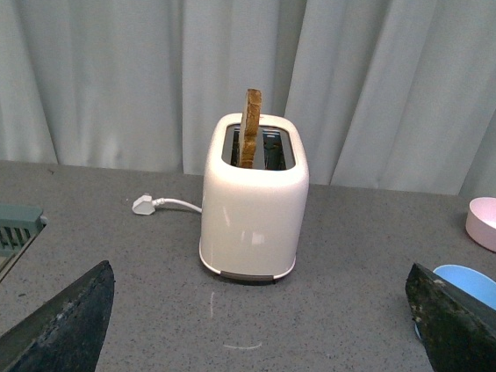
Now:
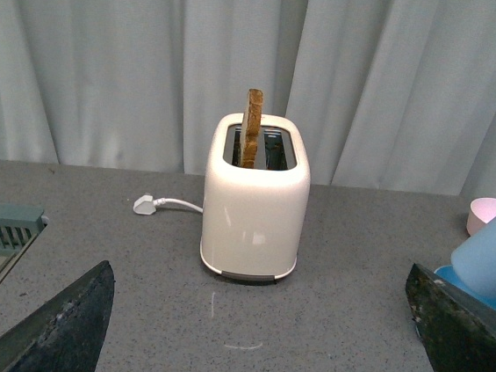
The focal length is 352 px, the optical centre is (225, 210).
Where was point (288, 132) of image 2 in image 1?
[287, 132]
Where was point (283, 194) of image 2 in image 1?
[281, 194]
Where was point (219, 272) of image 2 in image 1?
[218, 272]
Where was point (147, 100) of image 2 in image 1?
[146, 100]
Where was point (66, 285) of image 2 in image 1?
[65, 285]
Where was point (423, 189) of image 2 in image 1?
[422, 189]
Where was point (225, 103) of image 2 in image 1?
[223, 103]
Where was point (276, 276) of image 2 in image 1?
[274, 276]
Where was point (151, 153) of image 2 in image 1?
[150, 153]
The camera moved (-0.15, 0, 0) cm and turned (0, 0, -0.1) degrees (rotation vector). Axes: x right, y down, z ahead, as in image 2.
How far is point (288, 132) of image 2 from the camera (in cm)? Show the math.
Same point in image 1: (287, 132)
Lens distortion: small
With the camera's turn undone = (287, 132) rotated by (0, 0, 0.1) degrees = (287, 132)
Disparity in x = 287 - 288 = -1 px, too small to triangulate
Depth by eye ~ 50.7 cm
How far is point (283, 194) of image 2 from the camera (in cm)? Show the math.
Same point in image 1: (281, 194)
Lens distortion: small
With the camera's turn undone = (281, 194) rotated by (0, 0, 0.1) degrees = (281, 194)
Disparity in x = 281 - 283 = -2 px, too small to triangulate
Depth by eye ~ 40.0 cm
